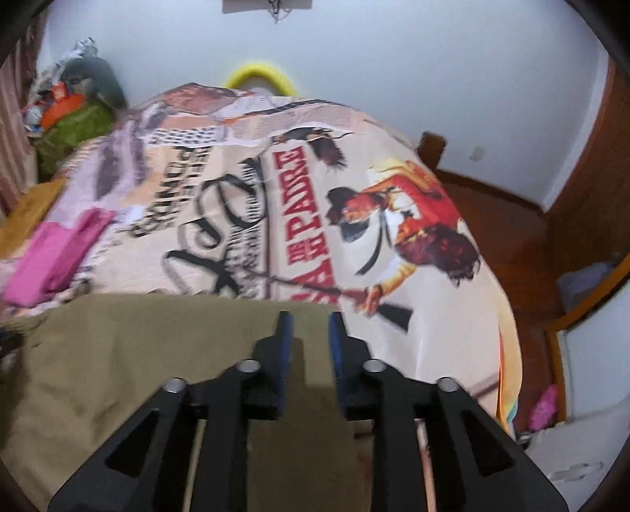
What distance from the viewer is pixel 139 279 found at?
196mm

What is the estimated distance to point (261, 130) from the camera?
0.36 m

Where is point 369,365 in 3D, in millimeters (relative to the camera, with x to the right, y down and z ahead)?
(21, 36, 77)

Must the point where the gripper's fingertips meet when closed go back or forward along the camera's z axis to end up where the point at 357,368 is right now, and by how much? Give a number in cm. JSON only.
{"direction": "back", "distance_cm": 4.7}

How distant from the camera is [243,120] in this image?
15.24 inches

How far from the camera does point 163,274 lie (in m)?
0.20

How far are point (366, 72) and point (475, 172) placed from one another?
942 mm

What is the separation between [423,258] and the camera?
0.681 feet

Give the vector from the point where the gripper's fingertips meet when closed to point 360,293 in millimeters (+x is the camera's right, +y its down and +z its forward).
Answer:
(44, -9, 80)

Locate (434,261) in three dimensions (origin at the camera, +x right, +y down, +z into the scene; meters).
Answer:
(0.118, 0.000, 0.205)

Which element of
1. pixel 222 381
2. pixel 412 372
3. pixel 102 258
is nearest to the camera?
pixel 222 381

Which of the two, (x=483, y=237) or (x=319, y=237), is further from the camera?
(x=483, y=237)

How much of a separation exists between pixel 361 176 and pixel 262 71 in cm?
110.8

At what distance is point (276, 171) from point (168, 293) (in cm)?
20.3

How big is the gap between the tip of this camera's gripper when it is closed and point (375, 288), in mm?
98

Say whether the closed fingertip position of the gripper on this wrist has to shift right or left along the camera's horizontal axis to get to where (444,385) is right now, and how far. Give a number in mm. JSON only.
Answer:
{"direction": "right", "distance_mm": 44}

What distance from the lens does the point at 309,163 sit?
29.4 cm

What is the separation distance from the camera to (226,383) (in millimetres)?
68

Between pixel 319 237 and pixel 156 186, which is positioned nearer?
pixel 319 237

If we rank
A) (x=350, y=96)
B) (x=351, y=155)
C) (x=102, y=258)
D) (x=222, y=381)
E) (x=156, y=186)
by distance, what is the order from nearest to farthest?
1. (x=222, y=381)
2. (x=102, y=258)
3. (x=351, y=155)
4. (x=156, y=186)
5. (x=350, y=96)

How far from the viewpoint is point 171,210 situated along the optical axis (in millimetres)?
281

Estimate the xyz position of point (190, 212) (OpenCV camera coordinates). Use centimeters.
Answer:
(-14.3, -6.0, 26.9)

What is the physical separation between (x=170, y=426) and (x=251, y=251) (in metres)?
0.19

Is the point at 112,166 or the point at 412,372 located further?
the point at 112,166

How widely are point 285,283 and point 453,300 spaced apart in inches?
6.04

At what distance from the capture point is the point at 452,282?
19.4cm

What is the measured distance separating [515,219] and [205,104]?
1.86 metres
